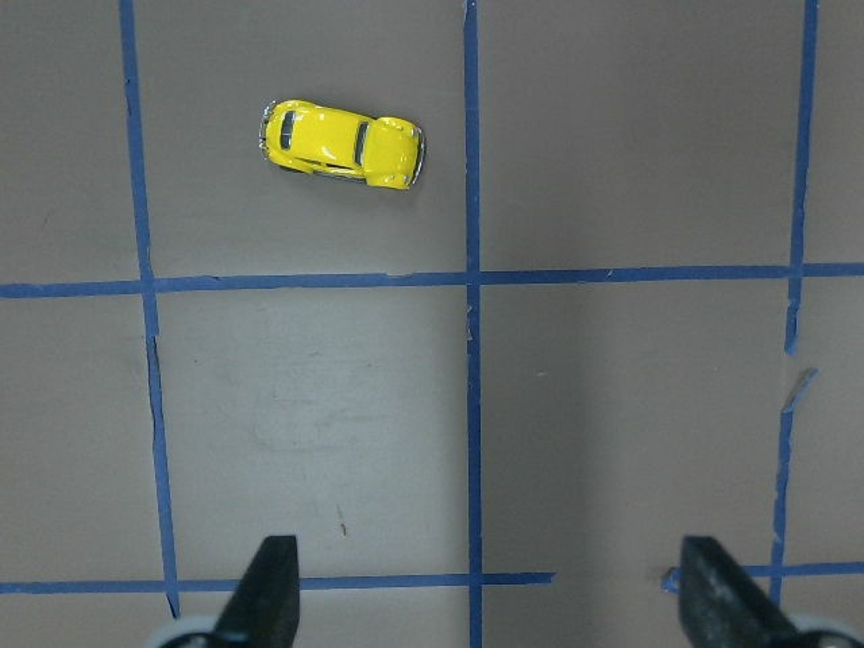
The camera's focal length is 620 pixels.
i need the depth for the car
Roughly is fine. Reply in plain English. The car lies at roughly 0.43 meters from the camera.
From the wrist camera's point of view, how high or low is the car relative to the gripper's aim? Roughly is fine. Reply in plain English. In the wrist view, the vertical jog that puts the tool tip in line with the car is 0.16 meters up.
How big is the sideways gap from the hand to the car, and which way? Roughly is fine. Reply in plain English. The off-center distance of the car from the gripper centerline is 0.10 meters to the left.
